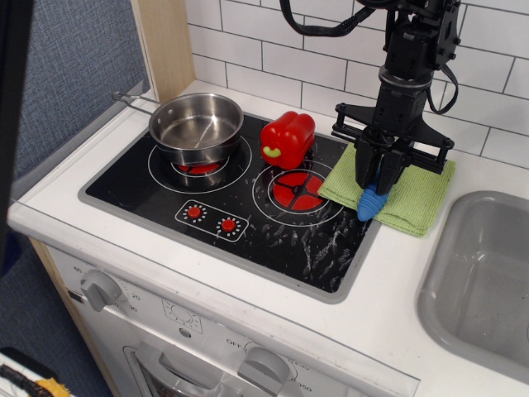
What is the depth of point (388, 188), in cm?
44.0
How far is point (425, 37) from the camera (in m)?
0.361
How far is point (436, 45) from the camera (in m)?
0.356
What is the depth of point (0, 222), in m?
0.157
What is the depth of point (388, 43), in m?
0.386
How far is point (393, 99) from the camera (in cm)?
39.5
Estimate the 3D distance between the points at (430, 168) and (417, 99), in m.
0.058
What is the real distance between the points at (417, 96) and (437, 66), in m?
0.028
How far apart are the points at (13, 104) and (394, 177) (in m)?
0.339
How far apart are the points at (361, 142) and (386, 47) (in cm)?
8.0
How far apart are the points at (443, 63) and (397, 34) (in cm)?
4.4
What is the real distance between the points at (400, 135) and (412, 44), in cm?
7.5
